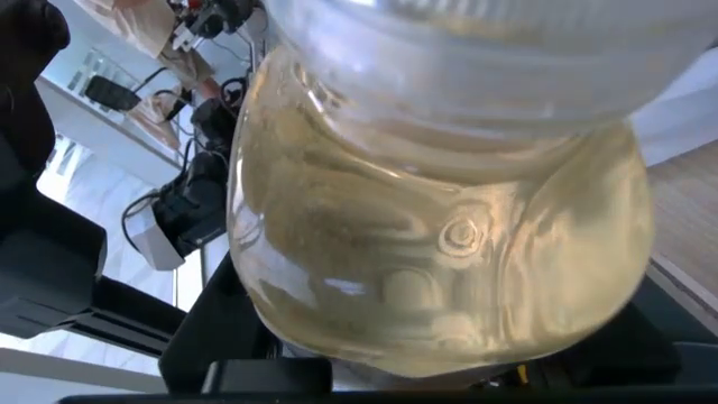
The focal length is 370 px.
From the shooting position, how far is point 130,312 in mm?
263

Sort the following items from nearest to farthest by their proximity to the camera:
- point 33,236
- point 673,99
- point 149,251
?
point 33,236 → point 673,99 → point 149,251

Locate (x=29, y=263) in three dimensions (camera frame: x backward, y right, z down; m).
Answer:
(-0.204, -0.189, 0.038)

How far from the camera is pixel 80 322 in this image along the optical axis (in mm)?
242

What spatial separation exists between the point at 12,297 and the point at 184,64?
2790 mm

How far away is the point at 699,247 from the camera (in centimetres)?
36.7

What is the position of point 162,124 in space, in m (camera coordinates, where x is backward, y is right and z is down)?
(-2.963, -1.620, -0.608)

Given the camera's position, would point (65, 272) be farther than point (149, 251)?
No

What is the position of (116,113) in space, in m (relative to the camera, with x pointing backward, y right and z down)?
(-3.014, -2.042, -0.704)

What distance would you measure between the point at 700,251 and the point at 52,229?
1.816 feet

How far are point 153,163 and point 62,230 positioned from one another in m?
3.26

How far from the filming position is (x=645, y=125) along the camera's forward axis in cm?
38.5

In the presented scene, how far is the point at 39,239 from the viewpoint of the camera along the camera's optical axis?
0.20 metres

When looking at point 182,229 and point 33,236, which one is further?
point 182,229

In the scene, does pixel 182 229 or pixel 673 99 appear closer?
pixel 673 99

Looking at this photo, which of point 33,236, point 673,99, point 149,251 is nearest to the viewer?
point 33,236

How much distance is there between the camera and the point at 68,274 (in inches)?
8.61

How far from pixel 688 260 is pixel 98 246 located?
1.731ft

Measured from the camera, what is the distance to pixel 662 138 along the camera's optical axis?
1.294 feet

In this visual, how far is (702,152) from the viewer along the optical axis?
403mm

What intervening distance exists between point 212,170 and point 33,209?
0.40m

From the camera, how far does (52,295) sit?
218 mm

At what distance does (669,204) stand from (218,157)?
0.61 meters
